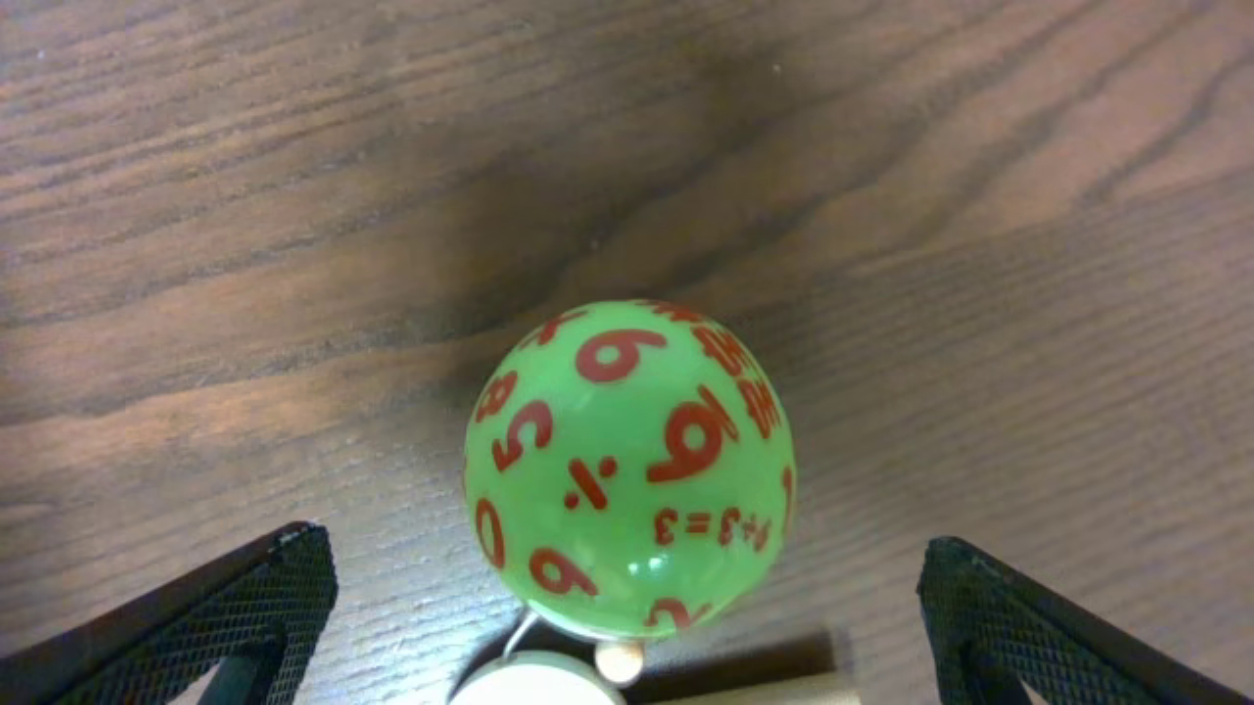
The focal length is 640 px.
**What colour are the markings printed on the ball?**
Red

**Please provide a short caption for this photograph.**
A ball decorated with numbers and mathematical symbols rests on a wooden surface between two gripper fingers.

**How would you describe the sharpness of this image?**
Slightly soft and blurry

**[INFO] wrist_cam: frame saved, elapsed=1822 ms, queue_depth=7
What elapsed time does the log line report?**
1822 ms

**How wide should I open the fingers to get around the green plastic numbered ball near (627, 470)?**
2.3 inches.

